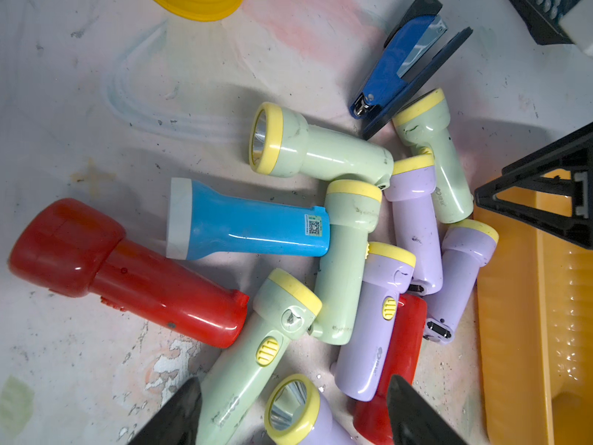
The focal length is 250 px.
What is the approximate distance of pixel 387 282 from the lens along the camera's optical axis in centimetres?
20.4

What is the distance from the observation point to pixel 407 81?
245mm

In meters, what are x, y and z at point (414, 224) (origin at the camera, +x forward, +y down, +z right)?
(0.230, 0.002, 0.108)

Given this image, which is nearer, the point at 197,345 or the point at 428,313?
the point at 197,345

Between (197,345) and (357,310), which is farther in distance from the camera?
(357,310)

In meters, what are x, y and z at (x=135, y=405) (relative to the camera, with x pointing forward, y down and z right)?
(0.163, 0.118, -0.110)

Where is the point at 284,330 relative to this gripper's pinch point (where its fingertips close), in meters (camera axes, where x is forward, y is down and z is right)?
(0.072, 0.012, -0.007)

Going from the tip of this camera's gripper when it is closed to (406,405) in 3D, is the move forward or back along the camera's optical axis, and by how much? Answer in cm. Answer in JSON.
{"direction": "back", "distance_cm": 1.7}

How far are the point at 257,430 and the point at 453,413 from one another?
0.780ft

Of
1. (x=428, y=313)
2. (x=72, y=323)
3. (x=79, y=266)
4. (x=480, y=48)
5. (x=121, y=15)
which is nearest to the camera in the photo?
(x=79, y=266)

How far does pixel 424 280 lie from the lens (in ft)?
0.76

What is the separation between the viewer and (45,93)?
156mm

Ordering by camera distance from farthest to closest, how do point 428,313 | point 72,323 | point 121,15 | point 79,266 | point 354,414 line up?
point 428,313, point 354,414, point 121,15, point 72,323, point 79,266

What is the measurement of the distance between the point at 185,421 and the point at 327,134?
0.18 metres

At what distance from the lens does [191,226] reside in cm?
14.2

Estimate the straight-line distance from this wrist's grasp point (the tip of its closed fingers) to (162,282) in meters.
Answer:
0.10

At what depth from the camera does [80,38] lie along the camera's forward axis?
16.6 centimetres

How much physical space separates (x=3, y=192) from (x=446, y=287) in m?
0.34

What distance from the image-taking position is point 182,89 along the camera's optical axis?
0.19 meters

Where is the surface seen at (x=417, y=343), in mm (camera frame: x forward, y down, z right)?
(219, 102, 108)

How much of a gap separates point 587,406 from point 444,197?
40.2 centimetres

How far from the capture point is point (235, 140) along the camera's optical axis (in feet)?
0.66

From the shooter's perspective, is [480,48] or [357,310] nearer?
[357,310]

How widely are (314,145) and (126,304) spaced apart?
0.15m

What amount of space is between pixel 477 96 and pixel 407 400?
1.219 feet

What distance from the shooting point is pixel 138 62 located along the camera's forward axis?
178mm

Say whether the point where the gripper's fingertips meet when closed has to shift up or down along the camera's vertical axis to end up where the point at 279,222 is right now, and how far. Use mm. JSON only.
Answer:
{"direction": "up", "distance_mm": 55}
